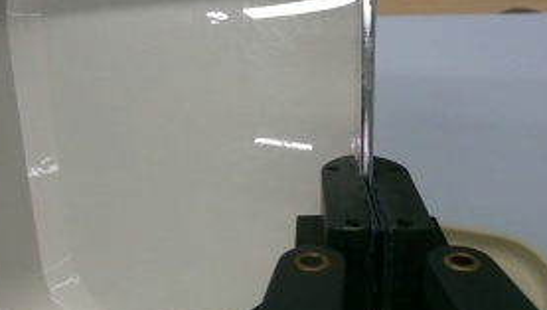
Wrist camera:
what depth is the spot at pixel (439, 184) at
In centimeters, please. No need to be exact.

About 26 cm.

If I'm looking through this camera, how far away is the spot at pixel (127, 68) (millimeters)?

It's roughly 174 mm from the lens.

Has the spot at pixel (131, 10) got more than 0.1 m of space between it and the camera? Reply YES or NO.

YES

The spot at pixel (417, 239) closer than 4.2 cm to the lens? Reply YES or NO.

NO

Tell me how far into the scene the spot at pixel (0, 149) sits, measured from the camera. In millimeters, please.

Close to 192 mm.

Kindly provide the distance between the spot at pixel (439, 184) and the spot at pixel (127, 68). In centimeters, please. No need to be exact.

About 19 cm, straight-line.

